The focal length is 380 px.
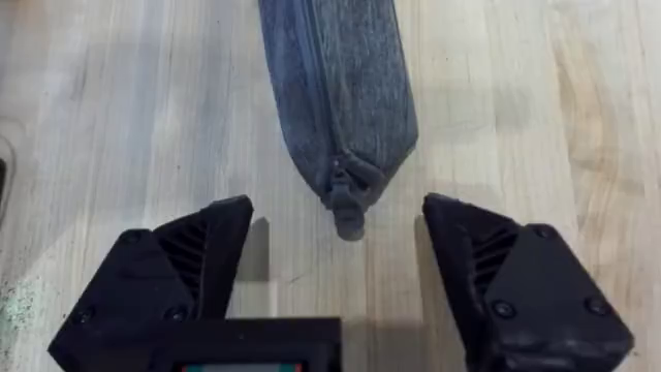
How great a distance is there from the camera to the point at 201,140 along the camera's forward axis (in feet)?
0.852

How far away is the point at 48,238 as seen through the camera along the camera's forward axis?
0.813 ft

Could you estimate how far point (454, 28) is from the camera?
272mm

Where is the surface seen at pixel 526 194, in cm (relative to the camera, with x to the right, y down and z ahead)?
(12.5, 0.9, 24.6)

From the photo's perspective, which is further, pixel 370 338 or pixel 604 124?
pixel 604 124

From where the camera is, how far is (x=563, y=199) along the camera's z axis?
0.245m

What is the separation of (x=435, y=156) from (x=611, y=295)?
5.36 inches

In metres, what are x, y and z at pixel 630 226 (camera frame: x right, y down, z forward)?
(0.188, 0.029, 0.240)

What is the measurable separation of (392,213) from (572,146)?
12.9 cm

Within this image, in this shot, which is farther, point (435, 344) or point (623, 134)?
point (623, 134)

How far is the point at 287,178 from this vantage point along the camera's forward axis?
0.828 ft

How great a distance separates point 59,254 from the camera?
24.5 centimetres

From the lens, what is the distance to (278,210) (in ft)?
0.814

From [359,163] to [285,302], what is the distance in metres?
0.103

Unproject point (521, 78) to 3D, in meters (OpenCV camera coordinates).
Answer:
(0.130, -0.072, 0.263)

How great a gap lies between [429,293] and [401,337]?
0.031 meters

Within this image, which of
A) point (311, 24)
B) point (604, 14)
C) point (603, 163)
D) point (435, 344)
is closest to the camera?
point (311, 24)

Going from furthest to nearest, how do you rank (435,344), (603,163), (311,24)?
(603,163) > (435,344) > (311,24)

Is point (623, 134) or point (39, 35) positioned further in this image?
point (39, 35)

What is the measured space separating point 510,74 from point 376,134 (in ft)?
0.420

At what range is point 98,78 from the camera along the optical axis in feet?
0.891

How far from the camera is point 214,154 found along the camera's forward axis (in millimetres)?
257

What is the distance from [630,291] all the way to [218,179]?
270mm
